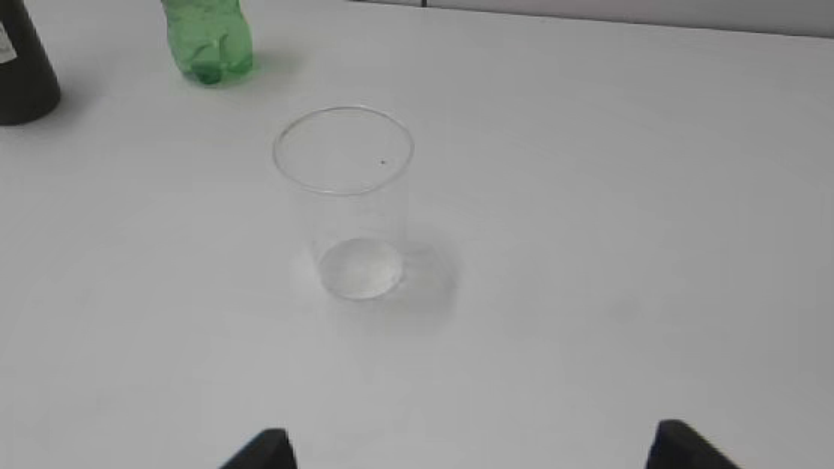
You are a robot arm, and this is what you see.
How far should the jaws open to grab the cup at pixel [341, 158], in centimetres?
6.2 cm

The cup at pixel [341, 158] — how long is it, in centimetres?
10.8 cm

